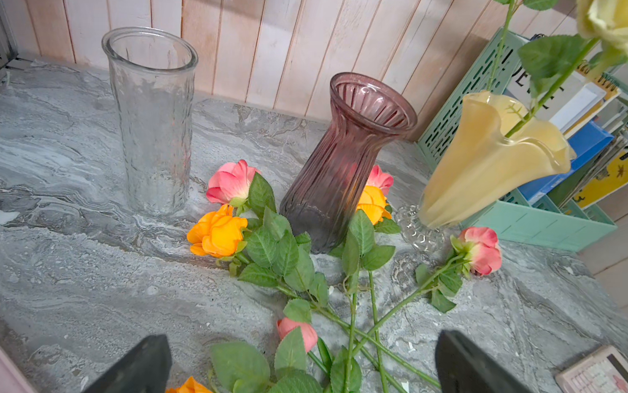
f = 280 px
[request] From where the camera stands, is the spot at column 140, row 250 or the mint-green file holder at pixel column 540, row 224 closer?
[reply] the spot at column 140, row 250
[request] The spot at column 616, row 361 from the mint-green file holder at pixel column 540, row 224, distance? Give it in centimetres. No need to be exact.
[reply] 21 centimetres
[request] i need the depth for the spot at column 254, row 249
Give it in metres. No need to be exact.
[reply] 0.33 metres
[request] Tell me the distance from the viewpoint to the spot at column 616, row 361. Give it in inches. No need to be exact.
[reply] 18 inches
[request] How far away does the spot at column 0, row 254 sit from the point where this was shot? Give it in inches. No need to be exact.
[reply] 11 inches
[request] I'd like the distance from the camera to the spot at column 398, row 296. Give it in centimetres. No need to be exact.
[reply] 41 centimetres
